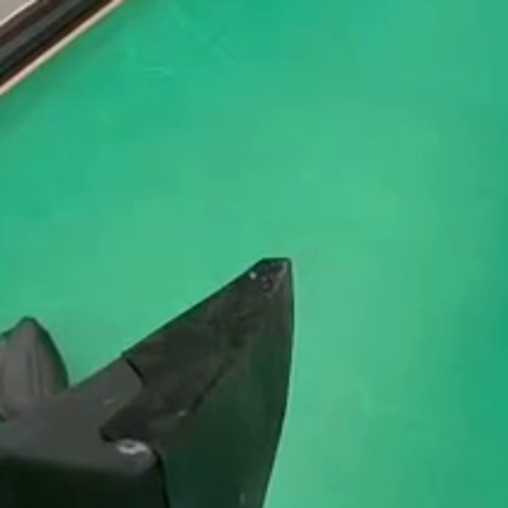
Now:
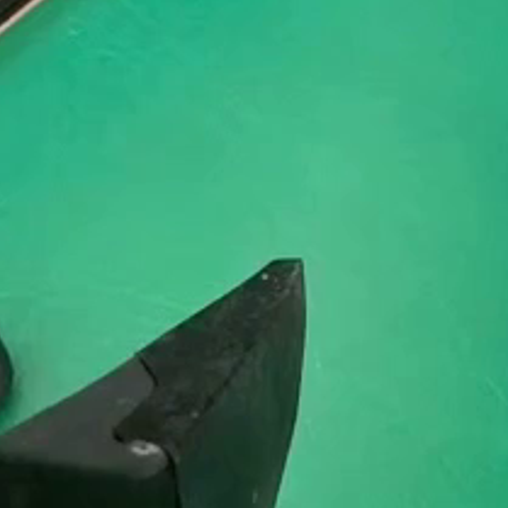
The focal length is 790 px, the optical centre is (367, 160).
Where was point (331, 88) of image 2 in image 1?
[383, 114]
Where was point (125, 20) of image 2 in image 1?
[182, 39]
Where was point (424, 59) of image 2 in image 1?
[474, 88]
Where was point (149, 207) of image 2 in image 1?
[203, 226]
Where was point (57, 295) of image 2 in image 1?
[111, 309]
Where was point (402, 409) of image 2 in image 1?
[447, 440]
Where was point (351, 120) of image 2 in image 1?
[401, 146]
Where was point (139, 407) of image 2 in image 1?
on the gripper
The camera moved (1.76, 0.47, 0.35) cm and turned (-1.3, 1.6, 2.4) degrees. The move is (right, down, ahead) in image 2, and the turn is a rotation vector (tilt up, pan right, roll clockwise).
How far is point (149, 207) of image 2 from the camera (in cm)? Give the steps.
Same point in image 1: (203, 226)
Lens distortion: small
Without the rotation = (203, 226) rotated by (1.3, -1.6, -2.4) degrees = (183, 216)
Shift in x = 183 − 149 = 34 px
Pixels from centre = 183 − 367 = -184 px
Depth = (focal length × move right − pixels from centre × move ahead) ÷ shift = (790 × 1.76 − (-184) × 0.35) ÷ 34 = (1390.4 − (-64.4)) ÷ 34 = 1454.8 ÷ 34 = 42.8 cm
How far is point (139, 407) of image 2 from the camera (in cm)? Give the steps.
Same point in image 1: it moves with the camera, so can't triangulate
Estimated depth ≈ 6.5 cm
